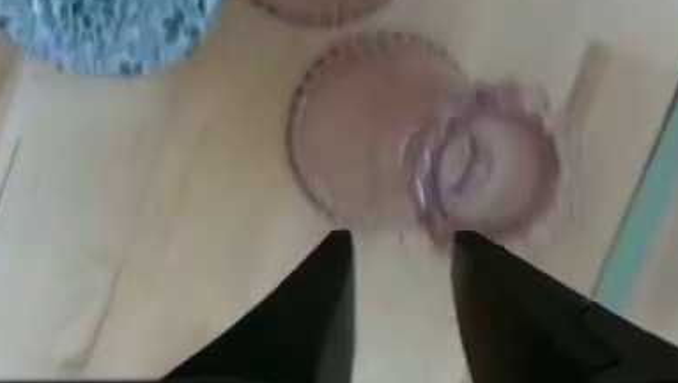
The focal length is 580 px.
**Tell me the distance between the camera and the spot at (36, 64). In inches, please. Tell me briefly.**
Estimated at 7.1 inches.

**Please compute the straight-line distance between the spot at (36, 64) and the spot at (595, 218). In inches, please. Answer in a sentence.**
My estimate is 8.2 inches.

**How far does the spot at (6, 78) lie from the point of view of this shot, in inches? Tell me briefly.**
Somewhere near 7.0 inches.

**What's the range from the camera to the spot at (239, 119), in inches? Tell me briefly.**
Roughly 7.6 inches from the viewpoint.

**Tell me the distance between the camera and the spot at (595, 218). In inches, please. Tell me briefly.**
8.9 inches or so.

